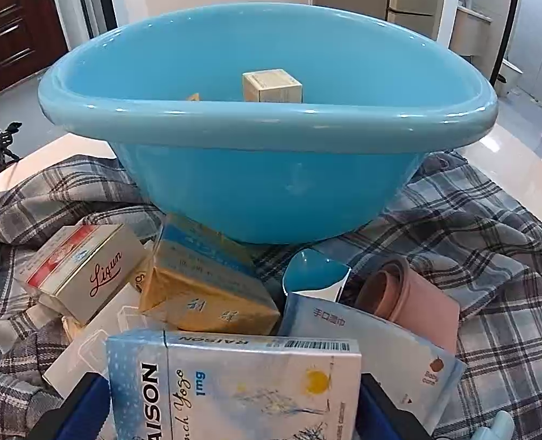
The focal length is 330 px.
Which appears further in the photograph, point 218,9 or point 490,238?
point 218,9

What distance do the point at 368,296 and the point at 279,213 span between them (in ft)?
0.22

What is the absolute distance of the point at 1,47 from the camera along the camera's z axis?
7.579 ft

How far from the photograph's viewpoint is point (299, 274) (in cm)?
16.2

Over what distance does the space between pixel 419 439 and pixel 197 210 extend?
0.15 meters

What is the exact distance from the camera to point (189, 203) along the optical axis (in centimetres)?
17.8

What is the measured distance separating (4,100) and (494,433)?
3885 millimetres

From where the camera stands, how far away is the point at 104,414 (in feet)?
0.28

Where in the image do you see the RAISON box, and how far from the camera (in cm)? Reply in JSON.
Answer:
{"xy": [237, 414], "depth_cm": 8.9}

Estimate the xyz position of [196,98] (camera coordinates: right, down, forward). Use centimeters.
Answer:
(-6.0, -10.7, 26.6)

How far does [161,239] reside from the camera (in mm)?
144

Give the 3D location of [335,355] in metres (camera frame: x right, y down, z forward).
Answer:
(0.020, 0.040, 0.093)

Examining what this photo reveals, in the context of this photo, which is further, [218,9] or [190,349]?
[218,9]

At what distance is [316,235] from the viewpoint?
0.673ft

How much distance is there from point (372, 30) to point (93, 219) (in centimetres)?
29.9

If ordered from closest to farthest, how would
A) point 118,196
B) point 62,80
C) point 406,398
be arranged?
point 406,398
point 62,80
point 118,196

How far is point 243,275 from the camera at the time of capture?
155 mm

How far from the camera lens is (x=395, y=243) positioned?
0.756 ft
